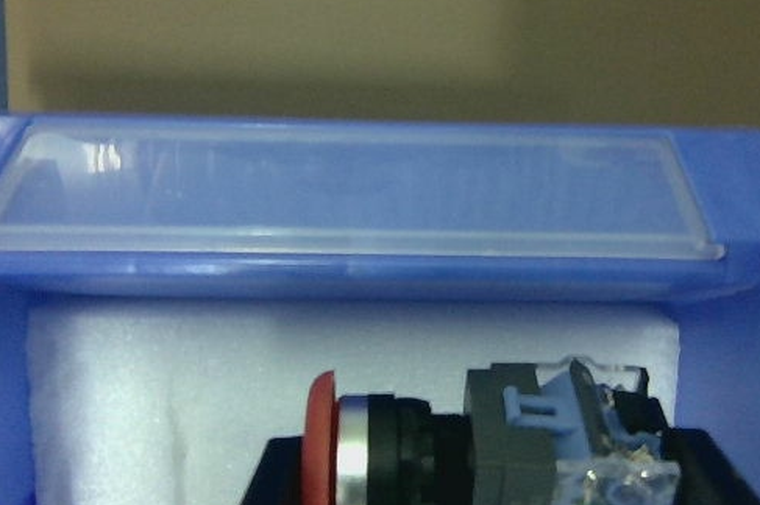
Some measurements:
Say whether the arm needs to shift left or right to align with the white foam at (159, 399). left
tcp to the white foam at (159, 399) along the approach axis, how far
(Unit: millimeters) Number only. 37
